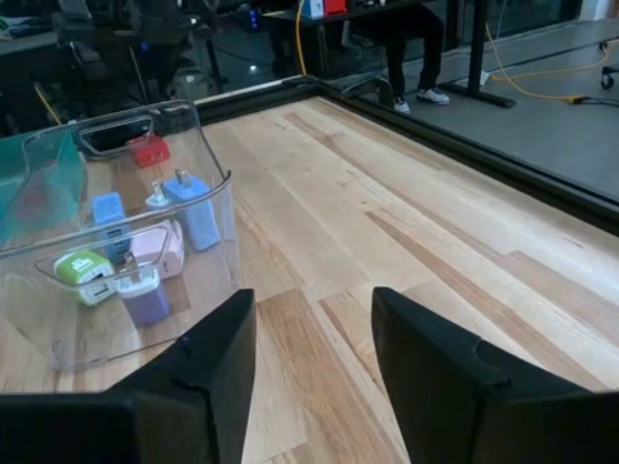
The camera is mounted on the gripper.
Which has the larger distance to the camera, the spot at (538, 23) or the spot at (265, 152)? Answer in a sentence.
I think the spot at (538, 23).
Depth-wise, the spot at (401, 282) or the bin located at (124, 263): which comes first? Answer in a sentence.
The bin located at (124, 263) is closer.
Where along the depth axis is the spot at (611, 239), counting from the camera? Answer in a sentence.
Its depth is about 33.9 centimetres.
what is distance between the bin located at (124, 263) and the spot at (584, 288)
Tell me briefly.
Somewhere around 31.2 centimetres.
